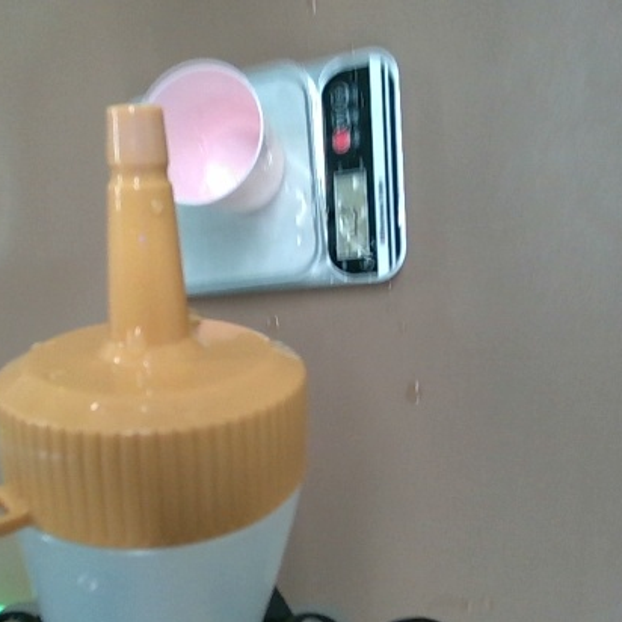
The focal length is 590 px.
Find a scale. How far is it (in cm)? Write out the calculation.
Location: (331, 230)
Opposite edges: (282, 62), (297, 288)
Apparent size = √((297 − 282)² + (288 − 62)²) = 226 px
Real size ≈ 14.9 cm
Depth = focal length × real size / apparent size = 590 × 14.9 / 226 = 38.9 cm
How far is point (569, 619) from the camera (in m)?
0.38
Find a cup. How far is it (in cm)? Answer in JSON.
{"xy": [227, 159], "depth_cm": 38.6}
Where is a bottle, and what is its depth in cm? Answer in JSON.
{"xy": [150, 426], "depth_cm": 7.3}
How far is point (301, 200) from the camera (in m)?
0.39
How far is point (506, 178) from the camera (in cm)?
37.4
